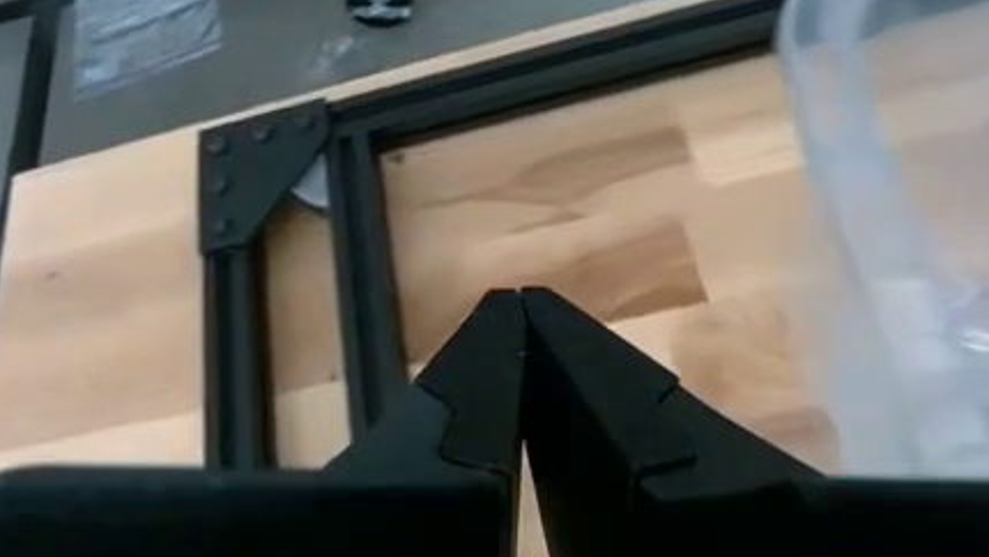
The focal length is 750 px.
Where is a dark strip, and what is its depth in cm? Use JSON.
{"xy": [235, 332], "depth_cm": 29.6}
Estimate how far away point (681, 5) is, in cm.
32.1
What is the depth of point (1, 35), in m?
1.733
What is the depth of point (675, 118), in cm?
31.4
